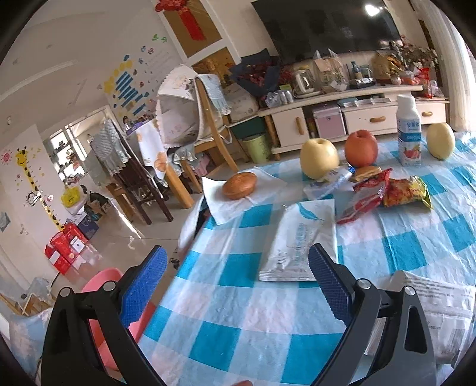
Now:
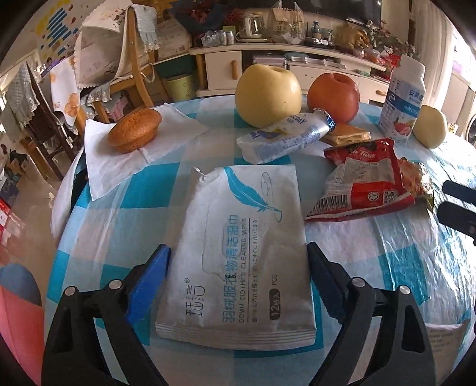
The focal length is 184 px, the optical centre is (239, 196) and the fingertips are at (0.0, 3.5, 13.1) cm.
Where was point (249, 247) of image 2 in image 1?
[308, 235]
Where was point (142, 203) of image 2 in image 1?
[252, 224]
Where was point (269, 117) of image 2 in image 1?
[320, 172]
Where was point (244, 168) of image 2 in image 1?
[307, 202]
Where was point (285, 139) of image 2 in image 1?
[327, 185]
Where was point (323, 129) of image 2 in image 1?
[347, 175]
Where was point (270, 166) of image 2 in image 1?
[320, 200]
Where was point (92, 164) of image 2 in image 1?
[212, 205]
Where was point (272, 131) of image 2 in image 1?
[322, 181]
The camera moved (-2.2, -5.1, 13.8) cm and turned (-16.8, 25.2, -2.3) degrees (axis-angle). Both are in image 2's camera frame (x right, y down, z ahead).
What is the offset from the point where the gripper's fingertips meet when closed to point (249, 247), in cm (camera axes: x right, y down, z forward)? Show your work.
Match in image 1: (308, 235)
Lens distortion: small
Corrected for the turn = (308, 235) rotated by (16.8, -25.2, 2.3) degrees = (223, 180)
Disparity in y = 180 − 247 = -67 px
Pixels from centre = 180 − 196 = -16 px
Depth = (focal length × move down − pixels from centre × move ahead) ÷ disparity = (184 × (-5.1) − (-16) × 13.8) ÷ (-67) = (-938.4 − (-220.8)) ÷ (-67) = -717.6 ÷ (-67) = 10.7 cm
Right of the camera = (x − centre x) × depth ÷ focal length = (249 − 239) × 10.7 ÷ 184 = 0.6 cm
Down from the camera = (y − centre y) × depth ÷ focal length = (247 − 196) × 10.7 ÷ 184 = 3.0 cm
From the fingertips = (right, down, depth) − fingertips = (0.6, 3.0, 10.7) − (0.0, 3.5, 13.1) = (0.6, -0.5, -2.4) cm
Is that point where the fingertips would close? maybe
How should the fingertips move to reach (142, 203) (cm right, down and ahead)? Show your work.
Match in image 1: (252, 224)
Lens distortion: large, but it mostly cancels out here
Corrected for the turn = (252, 224) rotated by (16.8, -25.2, 2.3) degrees = (167, 168)
Disparity in y = 168 − 203 = -35 px
Pixels from centre = 168 − 196 = -28 px
Depth = (focal length × move down − pixels from centre × move ahead) ÷ disparity = (184 × (-5.1) − (-28) × 13.8) ÷ (-35) = (-938.4 − (-386.4)) ÷ (-35) = -552 ÷ (-35) = 15.8 cm
Right of the camera ≈ -9.3 cm
Down from the camera ≈ 0.6 cm
From the fingertips = (right, down, depth) − fingertips = (-9.3, 0.6, 15.8) − (0.0, 3.5, 13.1) = (-9.3, -2.9, 2.7) cm
Is that point where the fingertips would close? no
